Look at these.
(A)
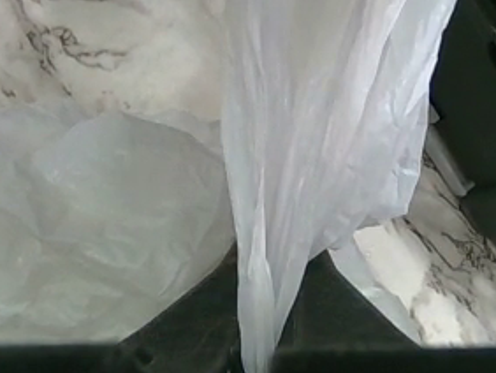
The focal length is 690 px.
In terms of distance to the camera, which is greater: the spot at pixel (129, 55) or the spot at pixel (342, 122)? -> the spot at pixel (129, 55)
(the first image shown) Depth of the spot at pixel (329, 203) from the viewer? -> about 103mm
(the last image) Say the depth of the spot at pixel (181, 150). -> about 241mm
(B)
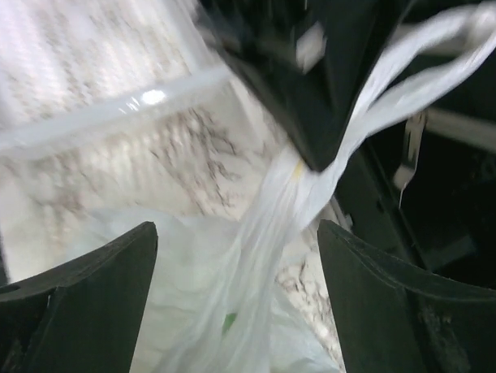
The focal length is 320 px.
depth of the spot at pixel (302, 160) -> about 165mm
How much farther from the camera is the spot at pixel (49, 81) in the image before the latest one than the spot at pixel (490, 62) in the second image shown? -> 88mm
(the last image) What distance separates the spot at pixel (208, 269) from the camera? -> about 293mm
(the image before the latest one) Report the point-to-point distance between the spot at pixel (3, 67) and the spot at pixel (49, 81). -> about 17mm
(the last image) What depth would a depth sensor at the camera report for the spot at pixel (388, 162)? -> about 244mm
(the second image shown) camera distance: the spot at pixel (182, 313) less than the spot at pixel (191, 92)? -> no
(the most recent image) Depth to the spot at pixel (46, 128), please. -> about 199mm
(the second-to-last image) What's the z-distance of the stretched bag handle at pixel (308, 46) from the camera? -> about 94mm
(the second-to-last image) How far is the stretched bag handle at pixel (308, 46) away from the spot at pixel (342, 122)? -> about 12mm
